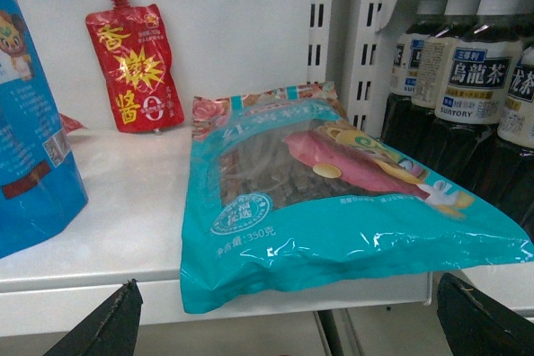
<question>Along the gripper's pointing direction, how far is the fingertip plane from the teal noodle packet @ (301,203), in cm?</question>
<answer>12.8 centimetres.</answer>
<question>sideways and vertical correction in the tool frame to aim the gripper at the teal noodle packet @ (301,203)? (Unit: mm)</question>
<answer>Right by 22 millimetres, down by 38 millimetres.</answer>
